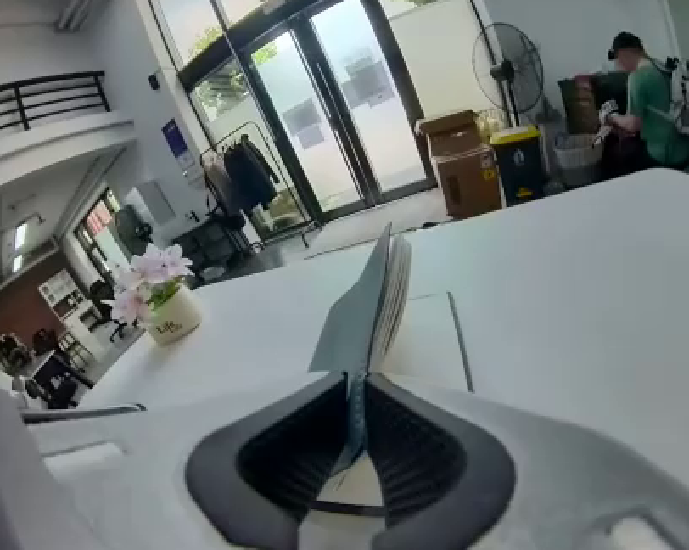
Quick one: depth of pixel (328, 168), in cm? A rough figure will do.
283 centimeters
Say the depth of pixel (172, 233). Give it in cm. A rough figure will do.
329 centimeters
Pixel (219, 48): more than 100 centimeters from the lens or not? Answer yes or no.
Yes
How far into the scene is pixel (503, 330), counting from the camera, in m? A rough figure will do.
0.21 meters
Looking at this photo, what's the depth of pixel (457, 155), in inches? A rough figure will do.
72 inches
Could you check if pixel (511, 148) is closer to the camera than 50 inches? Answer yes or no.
No
